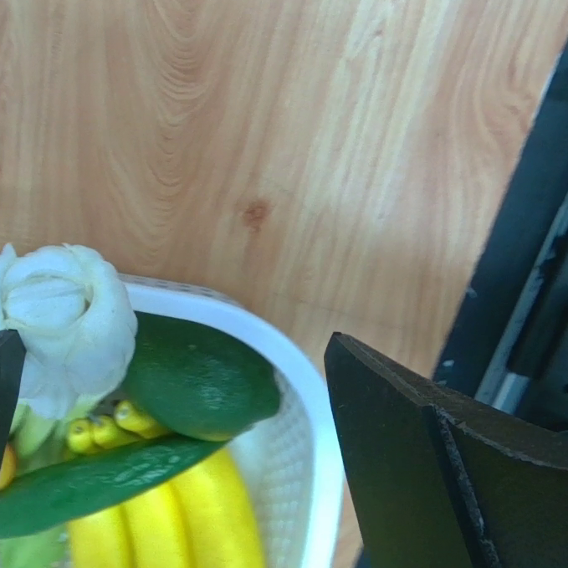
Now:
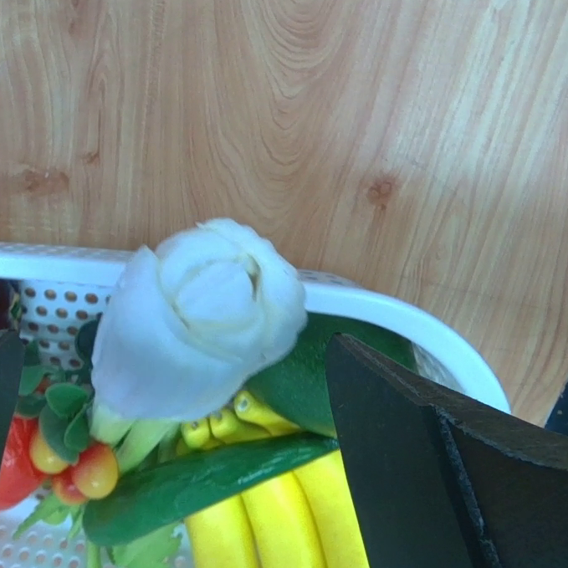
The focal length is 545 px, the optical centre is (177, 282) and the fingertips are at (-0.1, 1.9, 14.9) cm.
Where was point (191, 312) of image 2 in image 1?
[15, 318]
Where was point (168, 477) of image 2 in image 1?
[53, 481]
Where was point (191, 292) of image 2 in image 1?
[18, 301]
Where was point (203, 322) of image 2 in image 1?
[24, 326]
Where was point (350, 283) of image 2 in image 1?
[222, 296]
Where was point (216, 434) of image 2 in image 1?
[97, 440]
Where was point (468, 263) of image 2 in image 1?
[333, 284]
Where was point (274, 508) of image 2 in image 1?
[150, 517]
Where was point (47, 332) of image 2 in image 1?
out of view
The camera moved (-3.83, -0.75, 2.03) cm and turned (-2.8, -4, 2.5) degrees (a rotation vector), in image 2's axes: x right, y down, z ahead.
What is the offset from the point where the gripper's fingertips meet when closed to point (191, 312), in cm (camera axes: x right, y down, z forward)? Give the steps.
Same point in image 1: (15, 318)
Lens distortion: small
Without the rotation = (15, 318) rotated by (2.8, 4, -2.5) degrees = (57, 297)
Parallax in x = 57 - 191 = -134 px
Pixels from centre = 57 - 177 = -120 px
Depth = (focal length * move right - pixels from centre * move ahead) / parallax = (545 * (-3.83) - (-120) * 2.03) / (-134) = (-2087.35 - (-243.6)) / (-134) = -1843.75 / (-134) = 13.8 cm
Right of the camera = (x - centre x) * depth / focal length = (191 - 177) * 13.8 / 545 = 0.4 cm
Down from the camera = (y - centre y) * depth / focal length = (312 - 282) * 13.8 / 545 = 0.8 cm
Offset = (right, down, depth) - fingertips = (0.4, 0.8, 13.8) - (-0.1, 1.9, 14.9) = (0.5, -1.1, -1.1) cm
Between the fingers? maybe
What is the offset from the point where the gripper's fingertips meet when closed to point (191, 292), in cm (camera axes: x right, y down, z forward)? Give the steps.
Same point in image 1: (18, 301)
Lens distortion: small
Without the rotation = (18, 301) rotated by (2.8, 4, -2.5) degrees = (59, 280)
Parallax in x = 59 - 191 = -132 px
Pixels from centre = 59 - 177 = -118 px
Depth = (focal length * move right - pixels from centre * move ahead) / parallax = (545 * (-3.83) - (-118) * 2.03) / (-132) = (-2087.35 - (-239.54)) / (-132) = -1847.81 / (-132) = 14.0 cm
Right of the camera = (x - centre x) * depth / focal length = (191 - 177) * 14.0 / 545 = 0.4 cm
Down from the camera = (y - centre y) * depth / focal length = (292 - 282) * 14.0 / 545 = 0.3 cm
Offset = (right, down, depth) - fingertips = (0.4, 0.3, 14.0) - (-0.1, 1.9, 14.9) = (0.5, -1.6, -0.9) cm
Between the fingers? maybe
